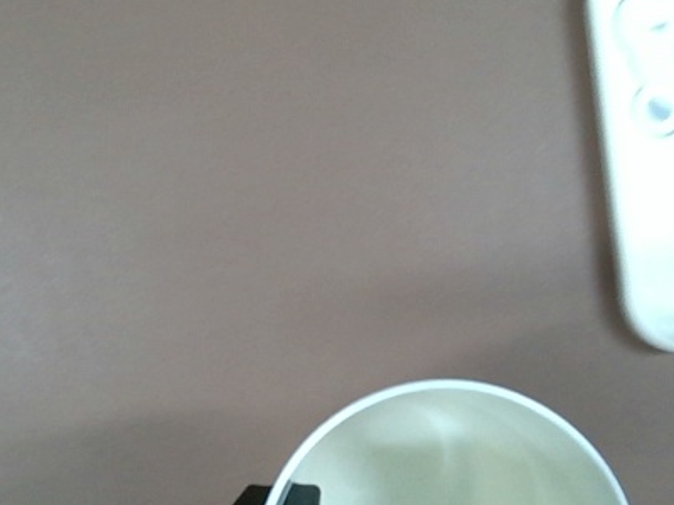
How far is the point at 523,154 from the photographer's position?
361mm

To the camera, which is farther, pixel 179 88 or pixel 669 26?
pixel 669 26

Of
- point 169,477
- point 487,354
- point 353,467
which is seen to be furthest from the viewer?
point 487,354

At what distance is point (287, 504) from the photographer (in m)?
0.15

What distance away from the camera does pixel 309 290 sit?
34.2cm

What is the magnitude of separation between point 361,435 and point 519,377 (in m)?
0.18

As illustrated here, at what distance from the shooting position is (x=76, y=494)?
0.32 metres

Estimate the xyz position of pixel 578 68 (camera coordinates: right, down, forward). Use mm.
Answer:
(132, -100, 367)

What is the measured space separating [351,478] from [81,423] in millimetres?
183

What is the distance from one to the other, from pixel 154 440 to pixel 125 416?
0.02m

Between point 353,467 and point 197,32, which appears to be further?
point 197,32

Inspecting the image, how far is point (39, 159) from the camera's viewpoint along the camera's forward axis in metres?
0.33

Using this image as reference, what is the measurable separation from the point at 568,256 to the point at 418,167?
96 mm

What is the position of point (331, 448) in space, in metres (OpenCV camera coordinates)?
(-0.002, 0.062, 0.201)

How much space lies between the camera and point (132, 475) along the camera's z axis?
326mm

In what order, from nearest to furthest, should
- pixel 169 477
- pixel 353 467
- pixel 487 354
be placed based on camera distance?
pixel 353 467, pixel 169 477, pixel 487 354

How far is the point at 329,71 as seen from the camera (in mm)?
351

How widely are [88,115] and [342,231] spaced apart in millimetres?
143

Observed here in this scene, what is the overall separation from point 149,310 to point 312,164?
114 millimetres

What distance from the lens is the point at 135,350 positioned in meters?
0.33

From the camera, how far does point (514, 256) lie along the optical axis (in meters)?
0.36

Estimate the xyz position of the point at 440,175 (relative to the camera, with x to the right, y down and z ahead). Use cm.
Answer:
(5.5, -4.0, 35.4)
